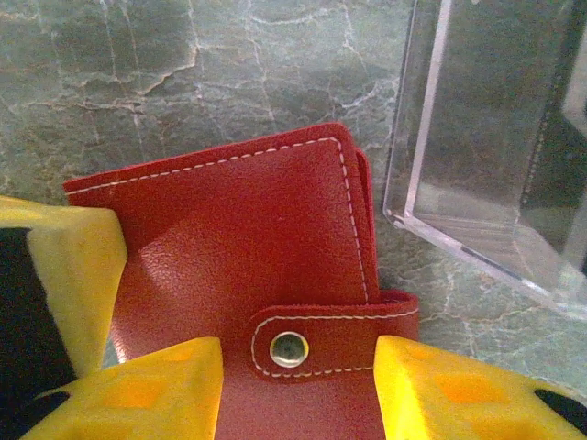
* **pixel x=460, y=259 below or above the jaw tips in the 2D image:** above
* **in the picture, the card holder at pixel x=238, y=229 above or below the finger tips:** above
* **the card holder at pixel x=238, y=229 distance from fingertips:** 1.4 in
